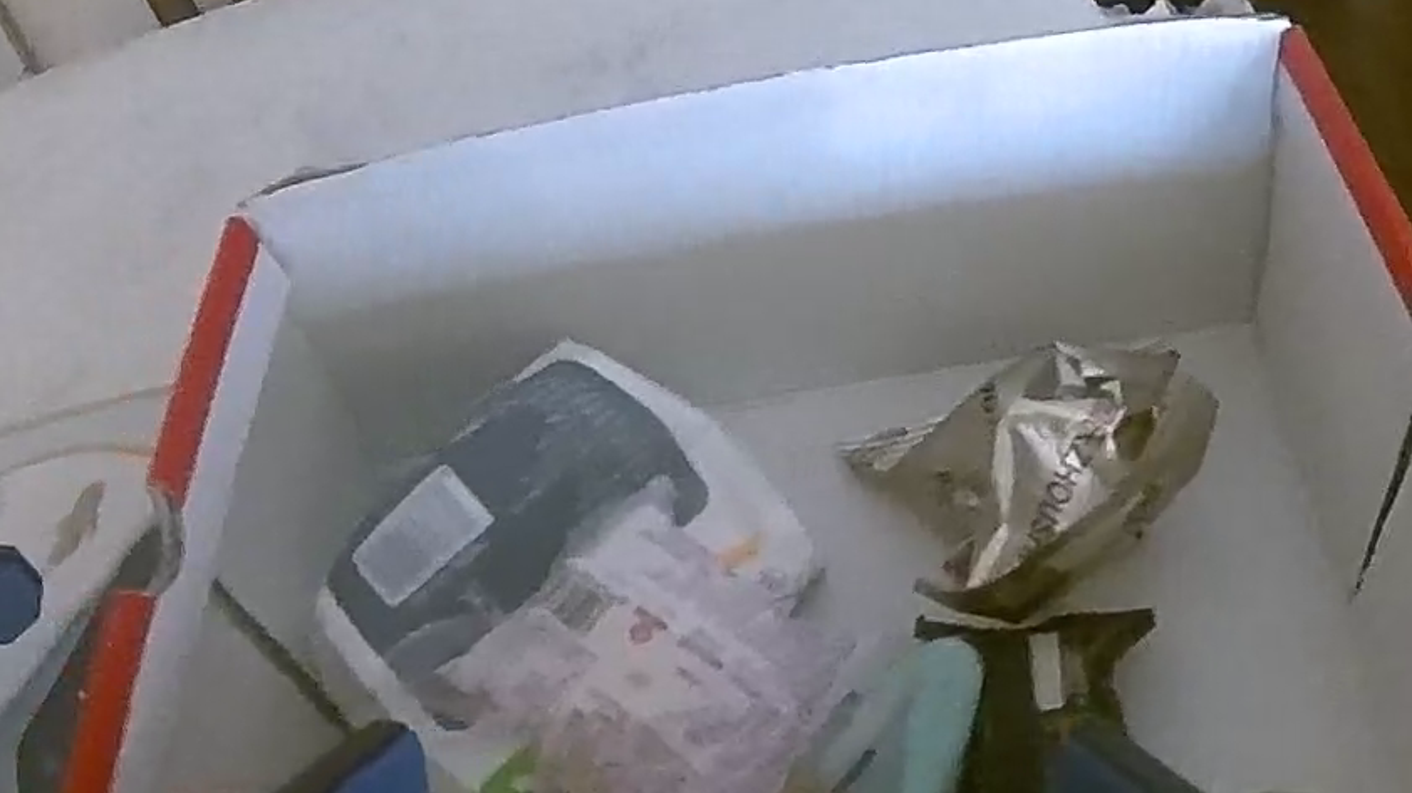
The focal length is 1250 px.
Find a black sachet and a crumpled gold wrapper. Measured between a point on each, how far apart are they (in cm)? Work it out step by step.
Black sachet: at (1042, 684), depth ≈ 26.5 cm
Crumpled gold wrapper: at (1042, 466), depth ≈ 28.5 cm
Offset in the image plane ≈ 4.8 cm
Depth offset = 28.5 - 26.5 = 2.0 cm
Distance = sqrt(offset in the image plane^2 + depth offset^2) = sqrt(4.8^2 + 2.0^2) = 5.2 cm
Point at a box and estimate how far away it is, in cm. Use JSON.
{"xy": [772, 175], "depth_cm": 30.9}
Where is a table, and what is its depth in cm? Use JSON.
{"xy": [549, 7], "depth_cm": 54.6}
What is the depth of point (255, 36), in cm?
59.7
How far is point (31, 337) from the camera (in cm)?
48.1
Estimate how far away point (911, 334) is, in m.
0.35
